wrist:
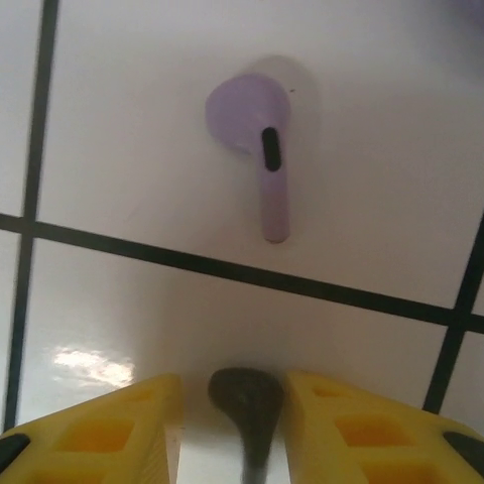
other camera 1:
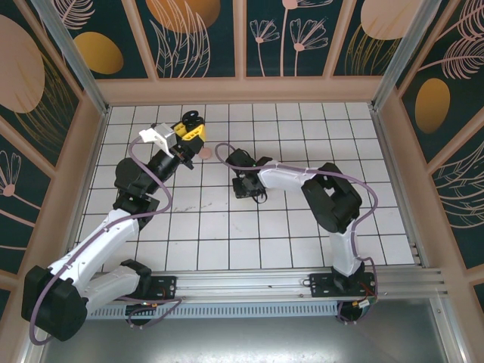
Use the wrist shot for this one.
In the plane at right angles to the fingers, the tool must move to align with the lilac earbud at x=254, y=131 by 0.4 cm to the right and 5.8 cm up.
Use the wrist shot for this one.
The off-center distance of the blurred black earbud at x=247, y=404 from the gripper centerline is 0.3 cm to the right.
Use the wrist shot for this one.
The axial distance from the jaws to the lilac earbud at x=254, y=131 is 1.0 cm.
